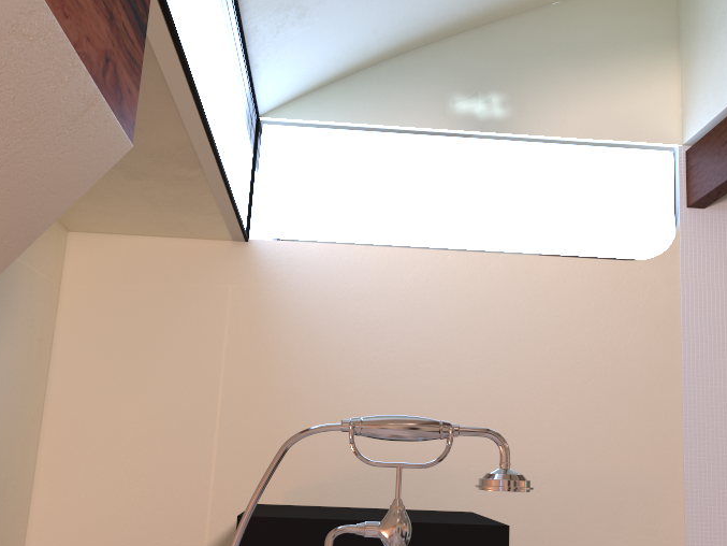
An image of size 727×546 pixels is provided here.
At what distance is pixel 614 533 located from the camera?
4163 millimetres

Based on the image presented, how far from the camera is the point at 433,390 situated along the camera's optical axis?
4257mm

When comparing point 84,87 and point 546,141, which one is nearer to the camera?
point 84,87

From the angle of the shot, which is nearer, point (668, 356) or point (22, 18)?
point (22, 18)

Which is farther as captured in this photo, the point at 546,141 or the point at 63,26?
the point at 546,141

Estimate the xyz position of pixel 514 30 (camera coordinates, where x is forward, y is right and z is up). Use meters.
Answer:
(4.71, 0.75, 1.20)

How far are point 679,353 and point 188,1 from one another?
110 inches

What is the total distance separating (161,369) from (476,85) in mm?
2001

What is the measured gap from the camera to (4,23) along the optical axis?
4.22 ft

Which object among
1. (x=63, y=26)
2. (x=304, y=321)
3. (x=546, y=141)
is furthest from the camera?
(x=546, y=141)

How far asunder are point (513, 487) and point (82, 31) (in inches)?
38.2

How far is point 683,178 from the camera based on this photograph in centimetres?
453

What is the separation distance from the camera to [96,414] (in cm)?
417

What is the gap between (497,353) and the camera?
14.1ft

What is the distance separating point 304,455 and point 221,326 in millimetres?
681

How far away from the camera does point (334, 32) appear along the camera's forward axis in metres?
4.06

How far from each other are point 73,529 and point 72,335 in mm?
826

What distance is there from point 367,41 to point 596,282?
1.53 metres

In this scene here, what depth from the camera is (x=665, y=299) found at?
439 cm

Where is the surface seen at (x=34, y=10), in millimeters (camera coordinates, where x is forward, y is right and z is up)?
(1319, -447, 358)

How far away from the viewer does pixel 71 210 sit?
3.96 m

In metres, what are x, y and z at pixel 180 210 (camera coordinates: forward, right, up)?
(3.86, -0.73, 0.25)

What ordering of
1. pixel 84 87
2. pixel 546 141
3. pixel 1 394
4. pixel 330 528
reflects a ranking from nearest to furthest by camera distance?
pixel 84 87 < pixel 330 528 < pixel 1 394 < pixel 546 141
